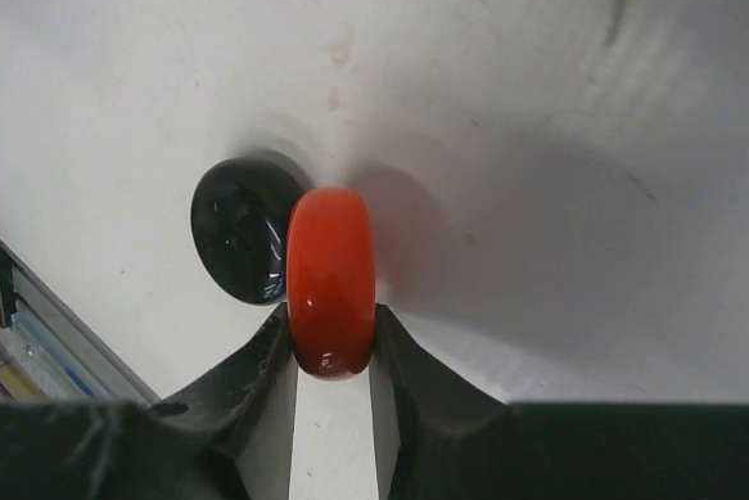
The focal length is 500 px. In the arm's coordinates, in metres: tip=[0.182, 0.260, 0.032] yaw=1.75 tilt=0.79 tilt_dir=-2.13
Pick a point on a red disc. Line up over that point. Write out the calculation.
Red disc: pixel (330, 256)
Where the gripper would land: (361, 296)
Offset right in the image ≈ 0.018 m (measured parallel to the ground, though from here the point appears left of the landing spot)
Offset up in the image ≈ 0.031 m
Image right, in the arm's axes = (cos(yaw), sin(yaw)) = (cos(1.75), sin(1.75)) = (-0.178, 0.984)
Image up, in the arm's axes = (-sin(yaw), cos(yaw)) = (-0.984, -0.178)
Move = offset right · image right + offset up · image up = 0.018 · (-0.178, 0.984) + 0.031 · (-0.984, -0.178) = (-0.034, 0.012) m
New position = tip + move = (0.182, 0.260) + (-0.034, 0.012) = (0.148, 0.272) m
Length of the move = √((-0.034)² + 0.012²) = 0.036 m
Already lined up (within 0.02 m)? 0.036 ≥ 0.02, so no
